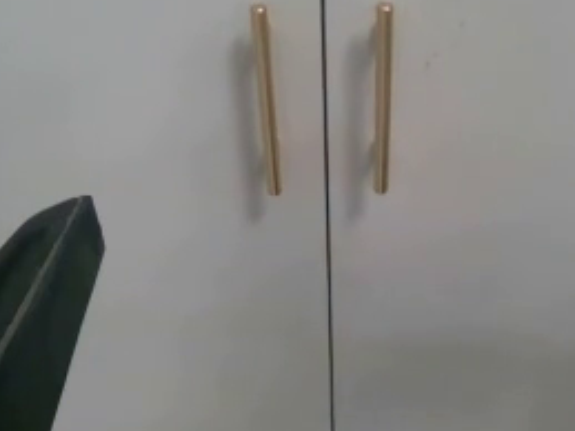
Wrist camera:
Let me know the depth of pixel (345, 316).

It's 68.9 centimeters away.

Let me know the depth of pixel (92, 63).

It's 52.4 centimeters away.

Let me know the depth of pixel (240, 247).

It's 63.5 centimeters away.

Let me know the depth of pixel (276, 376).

It's 74.4 centimeters away.

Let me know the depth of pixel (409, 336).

It's 70.6 centimeters away.

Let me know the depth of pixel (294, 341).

It's 70.9 centimeters away.

